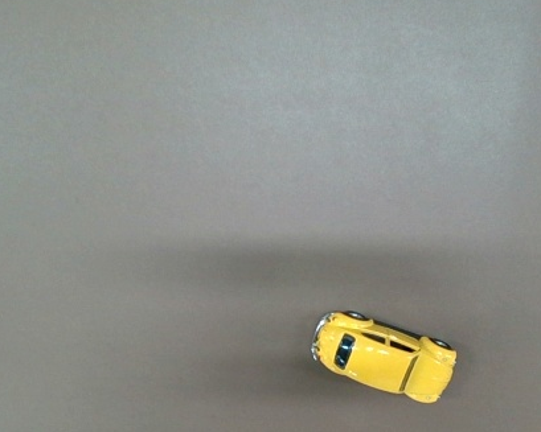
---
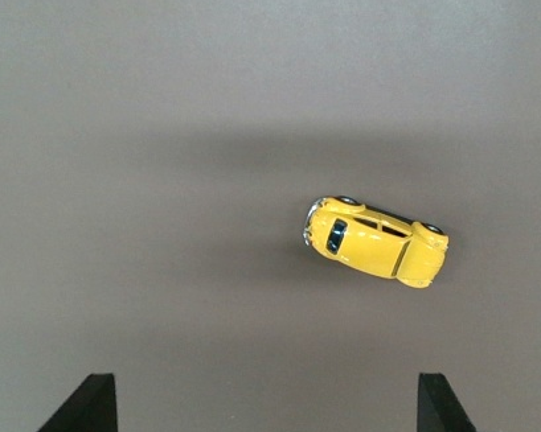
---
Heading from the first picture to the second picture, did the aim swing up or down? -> Down.
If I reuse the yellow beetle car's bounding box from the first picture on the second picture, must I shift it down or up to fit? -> Up.
